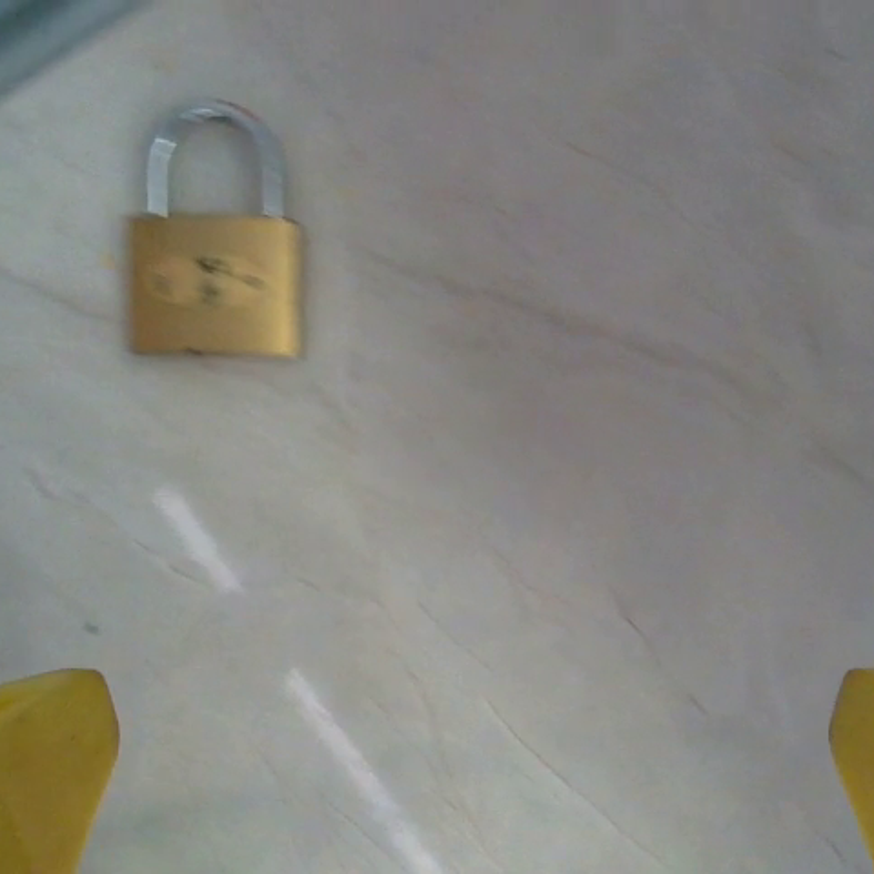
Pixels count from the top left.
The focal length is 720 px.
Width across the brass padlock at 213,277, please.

0.049 meters

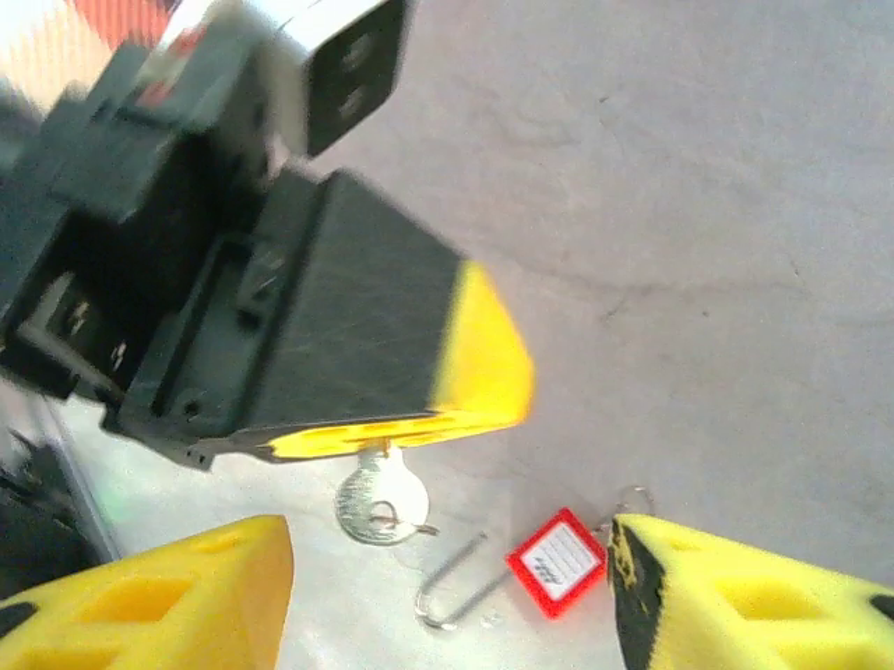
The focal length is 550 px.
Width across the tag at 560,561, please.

0.044 meters

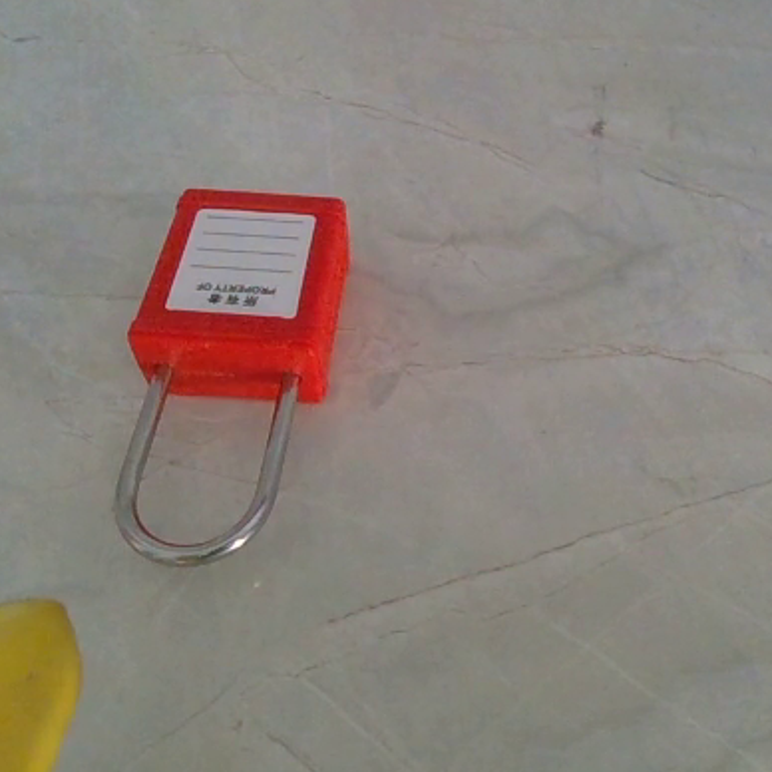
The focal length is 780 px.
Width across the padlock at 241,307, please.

0.039 meters

